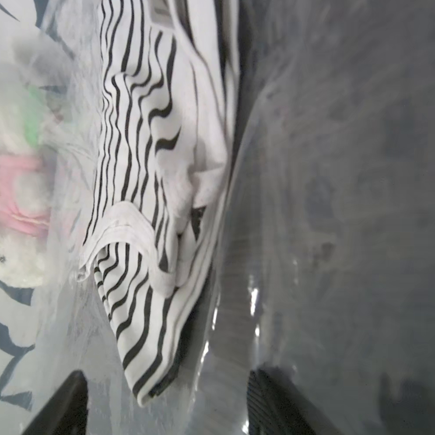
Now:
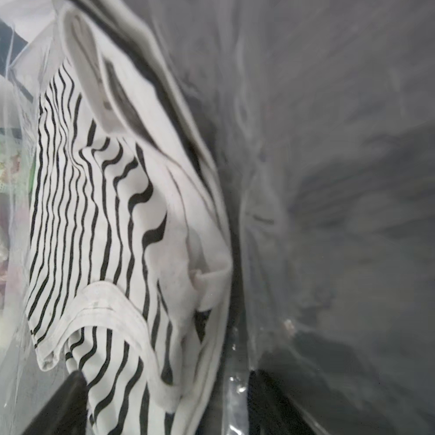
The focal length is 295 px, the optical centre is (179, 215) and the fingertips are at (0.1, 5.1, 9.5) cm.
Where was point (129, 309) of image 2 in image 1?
[141, 221]
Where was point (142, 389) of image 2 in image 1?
[147, 286]
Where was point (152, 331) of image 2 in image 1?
[157, 234]
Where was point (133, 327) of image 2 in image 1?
[143, 236]
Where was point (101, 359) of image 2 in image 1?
[121, 271]
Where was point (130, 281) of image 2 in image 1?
[143, 197]
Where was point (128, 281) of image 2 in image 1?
[141, 197]
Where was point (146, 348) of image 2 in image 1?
[151, 249]
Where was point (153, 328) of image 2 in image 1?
[158, 231]
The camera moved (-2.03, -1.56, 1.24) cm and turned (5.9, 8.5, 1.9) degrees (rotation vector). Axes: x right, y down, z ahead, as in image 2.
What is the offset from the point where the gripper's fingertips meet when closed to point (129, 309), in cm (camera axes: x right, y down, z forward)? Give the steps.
In image 1: (141, 221)
Lens distortion: small, but non-square pixels can throw off triangulation
Estimated depth ≈ 13.4 cm
Right of the camera ≈ -2.2 cm
Down from the camera ≈ 4.0 cm
From the fingertips = (right, down, depth) - fingertips = (-2.2, 4.0, 13.4) - (0.1, 5.1, 9.5) = (-2.3, -1.1, 3.9) cm
Between the fingers? no
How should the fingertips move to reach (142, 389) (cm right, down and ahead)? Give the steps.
In image 1: (147, 286)
Lens distortion: small, but non-square pixels can throw off triangulation
Estimated depth ≈ 13.1 cm
Right of the camera ≈ -1.6 cm
Down from the camera ≈ 7.2 cm
From the fingertips = (right, down, depth) - fingertips = (-1.6, 7.2, 13.1) - (0.1, 5.1, 9.5) = (-1.7, 2.1, 3.6) cm
Between the fingers? no
